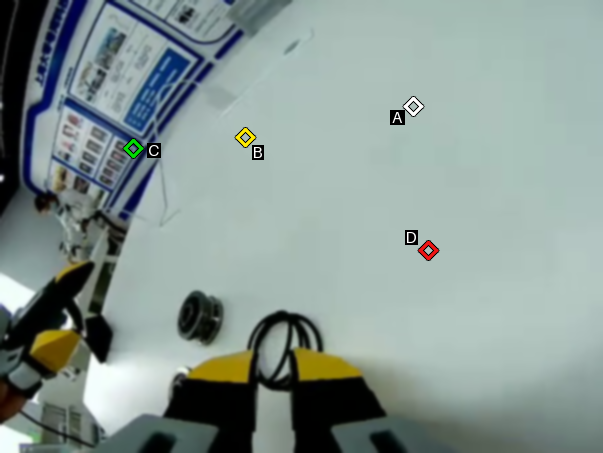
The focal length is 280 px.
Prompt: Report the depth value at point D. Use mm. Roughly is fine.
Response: Around 118 millimeters.

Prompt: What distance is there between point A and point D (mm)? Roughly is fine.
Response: Around 100 millimeters.

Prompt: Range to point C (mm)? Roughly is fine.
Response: Around 2551 millimeters.

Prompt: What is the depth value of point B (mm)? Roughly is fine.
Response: Around 354 millimeters.

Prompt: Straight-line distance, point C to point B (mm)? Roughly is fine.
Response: Around 2882 millimeters.

